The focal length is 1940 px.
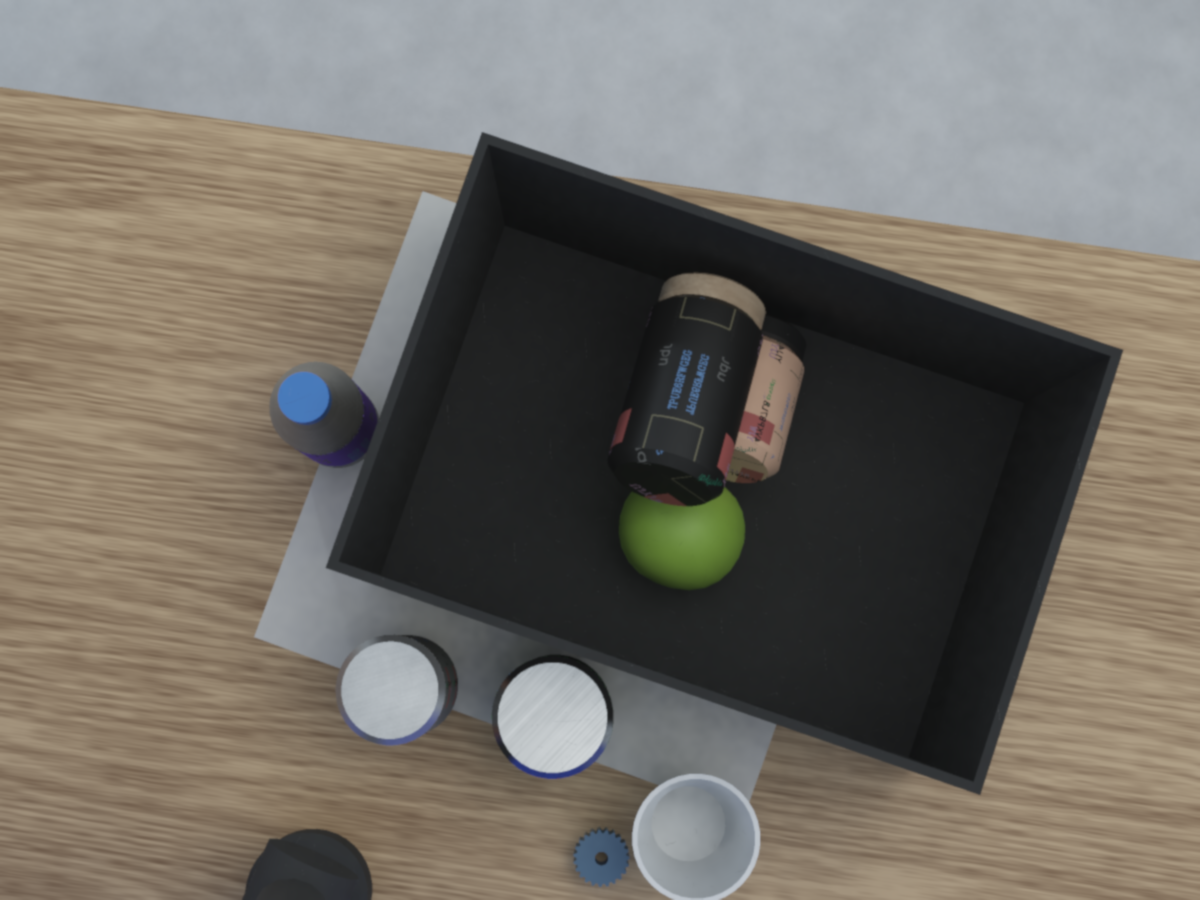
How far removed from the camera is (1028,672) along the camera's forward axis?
1.286 metres

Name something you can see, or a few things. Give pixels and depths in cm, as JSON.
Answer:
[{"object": "bottle", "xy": [323, 414], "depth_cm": 114.4}, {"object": "gear", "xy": [605, 867], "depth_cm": 125.0}]

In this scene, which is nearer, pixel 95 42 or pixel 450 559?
pixel 450 559

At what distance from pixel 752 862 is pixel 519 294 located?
1.328 ft

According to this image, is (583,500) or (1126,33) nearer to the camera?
(583,500)

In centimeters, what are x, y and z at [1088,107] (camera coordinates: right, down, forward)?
(49.0, -34.4, 194.7)

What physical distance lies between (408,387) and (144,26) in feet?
3.246

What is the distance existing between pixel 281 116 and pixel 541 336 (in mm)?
744

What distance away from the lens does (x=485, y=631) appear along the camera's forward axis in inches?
50.61

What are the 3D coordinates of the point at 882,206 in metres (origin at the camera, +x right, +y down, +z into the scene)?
(0.282, -0.243, 1.936)

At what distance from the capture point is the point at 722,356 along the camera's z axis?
1147 mm

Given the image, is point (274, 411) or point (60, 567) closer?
point (274, 411)

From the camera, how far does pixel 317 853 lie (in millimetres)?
1205

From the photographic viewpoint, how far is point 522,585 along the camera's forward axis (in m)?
1.286

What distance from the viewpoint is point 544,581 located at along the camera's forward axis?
1.286 m

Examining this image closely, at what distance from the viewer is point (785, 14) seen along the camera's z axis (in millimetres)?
1954

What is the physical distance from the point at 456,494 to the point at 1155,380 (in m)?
0.476

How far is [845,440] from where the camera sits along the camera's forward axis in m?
1.296
